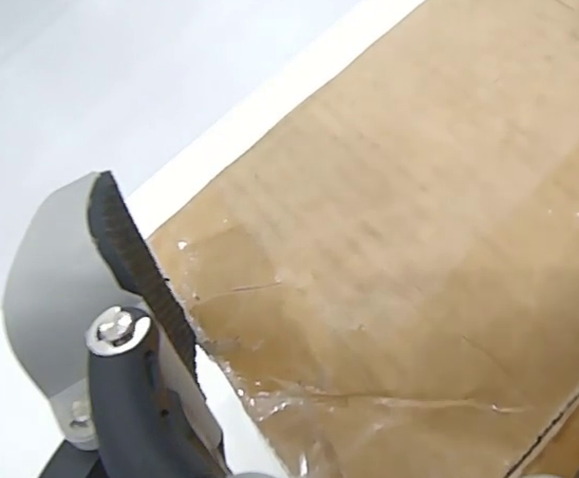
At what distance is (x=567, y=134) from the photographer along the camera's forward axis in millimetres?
128

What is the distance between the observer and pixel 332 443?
4.63 inches

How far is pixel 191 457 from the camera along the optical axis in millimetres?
74

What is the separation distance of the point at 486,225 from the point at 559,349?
3.5 cm

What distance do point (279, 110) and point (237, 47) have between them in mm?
1086

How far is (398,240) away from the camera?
134 mm

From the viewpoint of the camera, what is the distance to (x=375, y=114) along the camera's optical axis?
15.3 centimetres

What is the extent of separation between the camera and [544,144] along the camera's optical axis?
5.10 inches

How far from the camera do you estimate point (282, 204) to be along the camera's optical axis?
150 mm

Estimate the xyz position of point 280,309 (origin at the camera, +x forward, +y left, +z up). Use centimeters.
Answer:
(13.6, 0.2, -1.8)

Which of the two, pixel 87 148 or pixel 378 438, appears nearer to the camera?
pixel 378 438

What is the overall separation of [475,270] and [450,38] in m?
0.08

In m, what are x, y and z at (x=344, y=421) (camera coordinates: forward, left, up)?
(0.119, -0.013, -0.041)

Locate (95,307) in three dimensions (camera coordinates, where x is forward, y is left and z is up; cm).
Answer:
(8.9, 3.1, -1.1)

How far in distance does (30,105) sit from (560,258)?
1.73 meters

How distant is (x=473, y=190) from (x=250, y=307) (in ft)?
0.22

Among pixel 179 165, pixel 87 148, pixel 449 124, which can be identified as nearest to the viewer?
pixel 449 124

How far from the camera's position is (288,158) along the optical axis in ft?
0.51

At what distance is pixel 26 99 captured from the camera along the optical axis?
5.274 feet

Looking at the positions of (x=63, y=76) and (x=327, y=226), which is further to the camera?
(x=63, y=76)

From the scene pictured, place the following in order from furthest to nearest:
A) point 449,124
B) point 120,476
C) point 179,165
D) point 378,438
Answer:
point 179,165
point 449,124
point 378,438
point 120,476

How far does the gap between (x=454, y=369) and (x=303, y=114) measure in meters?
0.09

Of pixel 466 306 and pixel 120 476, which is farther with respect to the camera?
pixel 466 306
